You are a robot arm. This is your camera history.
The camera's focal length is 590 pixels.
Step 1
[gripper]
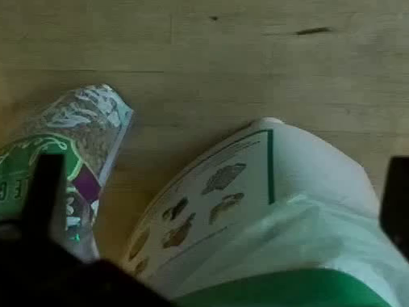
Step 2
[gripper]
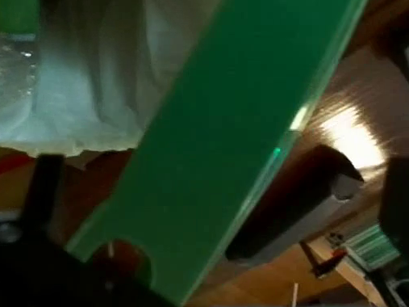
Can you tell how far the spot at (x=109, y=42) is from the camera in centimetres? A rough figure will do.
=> roughly 37 centimetres
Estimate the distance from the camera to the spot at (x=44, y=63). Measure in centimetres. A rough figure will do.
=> roughly 37 centimetres
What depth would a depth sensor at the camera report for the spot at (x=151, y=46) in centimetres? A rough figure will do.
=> roughly 34 centimetres
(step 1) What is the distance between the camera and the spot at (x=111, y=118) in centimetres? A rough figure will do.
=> roughly 41 centimetres
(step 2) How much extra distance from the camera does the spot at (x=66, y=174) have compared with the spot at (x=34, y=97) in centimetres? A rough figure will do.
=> roughly 23 centimetres
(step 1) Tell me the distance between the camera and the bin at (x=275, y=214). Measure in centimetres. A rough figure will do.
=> roughly 32 centimetres
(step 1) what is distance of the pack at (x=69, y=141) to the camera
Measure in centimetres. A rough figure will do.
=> roughly 36 centimetres
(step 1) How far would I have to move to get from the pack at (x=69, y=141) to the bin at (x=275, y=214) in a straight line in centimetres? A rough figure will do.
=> roughly 13 centimetres
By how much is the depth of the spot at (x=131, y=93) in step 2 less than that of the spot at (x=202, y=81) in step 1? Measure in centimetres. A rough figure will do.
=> 7 centimetres
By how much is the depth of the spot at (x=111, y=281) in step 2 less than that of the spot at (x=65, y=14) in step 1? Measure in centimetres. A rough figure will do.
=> 31 centimetres
